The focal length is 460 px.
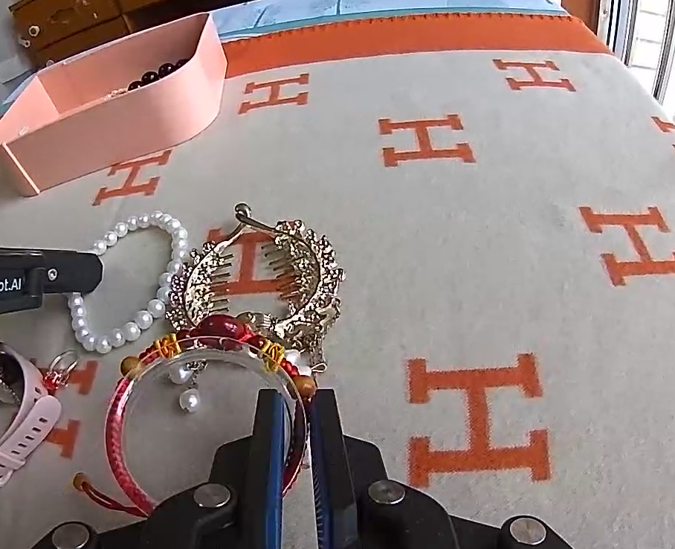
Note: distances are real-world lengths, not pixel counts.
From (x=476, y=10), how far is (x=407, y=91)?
16.6 centimetres

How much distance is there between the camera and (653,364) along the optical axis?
137 mm

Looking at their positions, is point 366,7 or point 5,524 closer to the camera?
point 5,524

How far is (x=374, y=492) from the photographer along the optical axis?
73 mm

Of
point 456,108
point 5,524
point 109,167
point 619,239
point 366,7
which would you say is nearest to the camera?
point 5,524

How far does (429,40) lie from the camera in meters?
0.310

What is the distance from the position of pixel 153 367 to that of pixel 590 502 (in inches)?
5.76

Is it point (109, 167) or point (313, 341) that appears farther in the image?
point (109, 167)

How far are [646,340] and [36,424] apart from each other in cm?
24.0

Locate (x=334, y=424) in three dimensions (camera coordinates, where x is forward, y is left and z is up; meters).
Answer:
(0.097, 0.000, -0.033)

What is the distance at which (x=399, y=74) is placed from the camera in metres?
0.281

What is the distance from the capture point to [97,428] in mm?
154

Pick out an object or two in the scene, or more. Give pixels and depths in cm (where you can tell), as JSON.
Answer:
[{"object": "red bracelet", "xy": [127, 438]}, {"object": "gold hair comb", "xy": [272, 282], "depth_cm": 18.7}]

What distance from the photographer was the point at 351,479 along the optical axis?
79 millimetres

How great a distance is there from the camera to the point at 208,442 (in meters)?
0.147

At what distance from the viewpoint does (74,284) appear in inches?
6.99

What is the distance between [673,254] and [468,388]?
0.390 feet

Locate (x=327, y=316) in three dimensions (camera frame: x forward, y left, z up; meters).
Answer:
(0.167, 0.004, -0.015)
